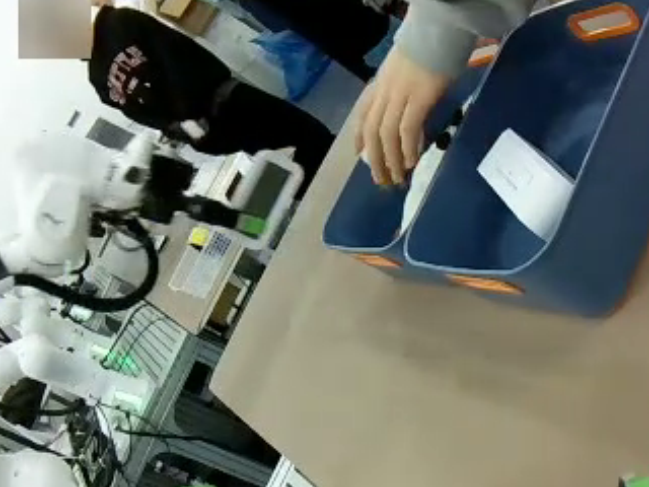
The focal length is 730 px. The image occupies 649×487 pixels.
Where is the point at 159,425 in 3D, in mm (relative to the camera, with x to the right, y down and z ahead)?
(-484, 515, 2055)

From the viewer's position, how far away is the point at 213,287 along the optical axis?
2078 mm

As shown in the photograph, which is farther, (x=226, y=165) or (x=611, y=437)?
(x=226, y=165)

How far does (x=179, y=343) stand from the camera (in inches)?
82.07

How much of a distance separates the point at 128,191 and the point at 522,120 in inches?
20.41

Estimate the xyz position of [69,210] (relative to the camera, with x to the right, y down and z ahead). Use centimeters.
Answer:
(-32.2, -4.6, 89.8)

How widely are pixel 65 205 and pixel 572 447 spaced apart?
0.68 m

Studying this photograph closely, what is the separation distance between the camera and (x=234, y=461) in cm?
207.0

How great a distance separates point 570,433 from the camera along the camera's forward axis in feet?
1.65

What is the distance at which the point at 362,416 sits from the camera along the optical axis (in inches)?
29.71

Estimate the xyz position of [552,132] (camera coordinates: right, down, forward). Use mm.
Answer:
(223, -112, 700)

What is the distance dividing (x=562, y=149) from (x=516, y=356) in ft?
0.69

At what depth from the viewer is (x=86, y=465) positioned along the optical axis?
221.5 centimetres

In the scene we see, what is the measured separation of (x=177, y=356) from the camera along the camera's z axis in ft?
6.79

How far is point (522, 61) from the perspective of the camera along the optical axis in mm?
694

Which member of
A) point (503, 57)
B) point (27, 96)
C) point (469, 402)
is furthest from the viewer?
point (27, 96)

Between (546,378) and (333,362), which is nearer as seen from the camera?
(546,378)

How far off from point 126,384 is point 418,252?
169.0cm

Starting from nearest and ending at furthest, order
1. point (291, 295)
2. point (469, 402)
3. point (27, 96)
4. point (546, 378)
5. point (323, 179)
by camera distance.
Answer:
point (546, 378)
point (469, 402)
point (291, 295)
point (323, 179)
point (27, 96)

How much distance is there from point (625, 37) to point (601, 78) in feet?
0.21

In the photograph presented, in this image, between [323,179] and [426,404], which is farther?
[323,179]

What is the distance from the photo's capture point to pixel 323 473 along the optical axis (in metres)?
0.77

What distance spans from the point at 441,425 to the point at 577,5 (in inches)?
15.87
